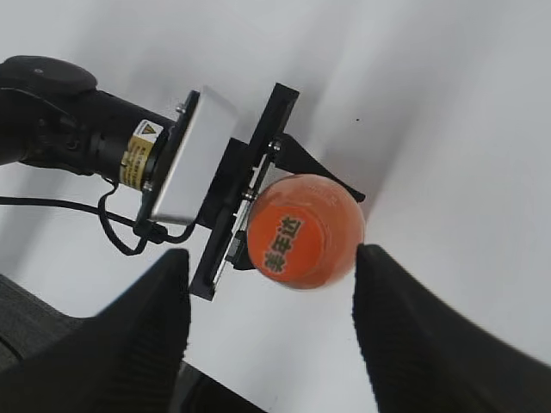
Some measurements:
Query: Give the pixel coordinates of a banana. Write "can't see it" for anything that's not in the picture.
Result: can't see it
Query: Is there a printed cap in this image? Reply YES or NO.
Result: YES
